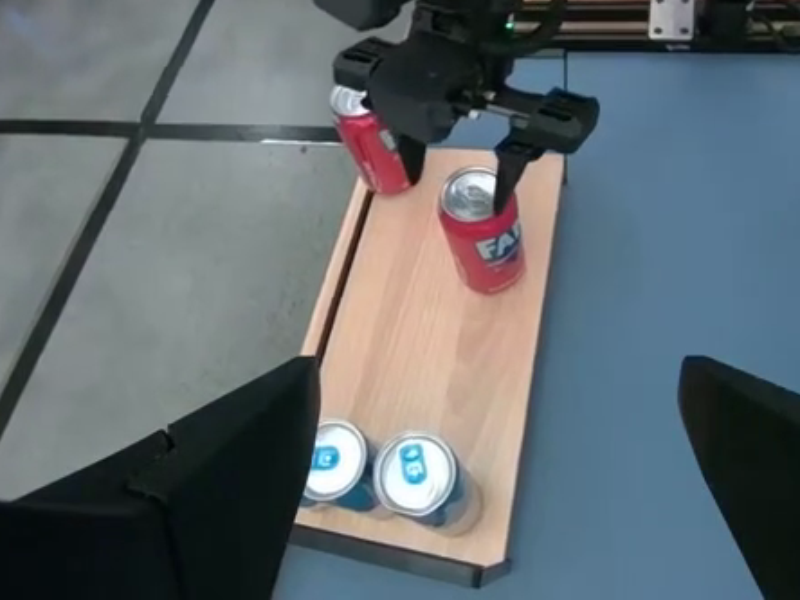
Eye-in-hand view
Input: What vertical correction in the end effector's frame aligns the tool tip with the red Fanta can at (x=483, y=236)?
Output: 7 centimetres down
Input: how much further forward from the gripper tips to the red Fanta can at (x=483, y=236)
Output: 36 centimetres
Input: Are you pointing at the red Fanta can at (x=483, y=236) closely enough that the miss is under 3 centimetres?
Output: no
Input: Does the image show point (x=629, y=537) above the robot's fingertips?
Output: no
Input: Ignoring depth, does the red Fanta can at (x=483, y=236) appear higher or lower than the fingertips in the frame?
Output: higher
